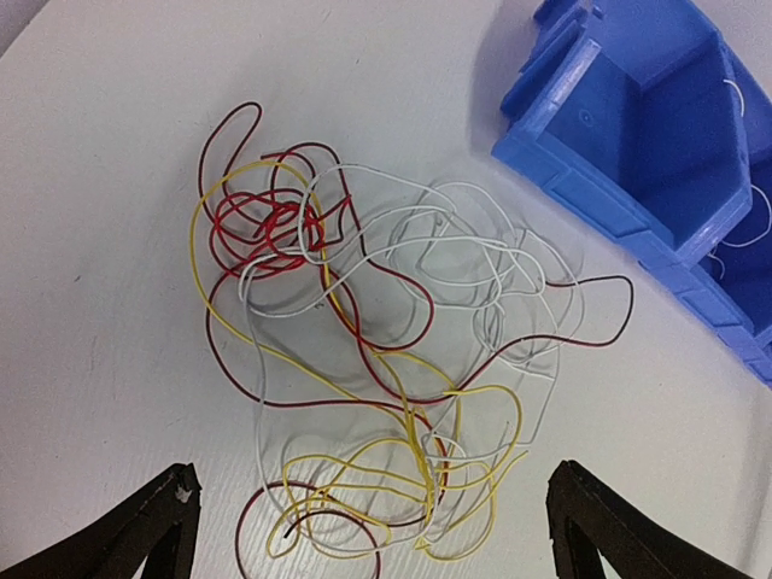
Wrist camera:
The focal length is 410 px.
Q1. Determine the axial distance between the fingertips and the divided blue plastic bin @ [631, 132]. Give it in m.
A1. 0.281 m

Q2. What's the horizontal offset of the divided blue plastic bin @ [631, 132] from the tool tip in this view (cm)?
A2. right: 23.8 cm

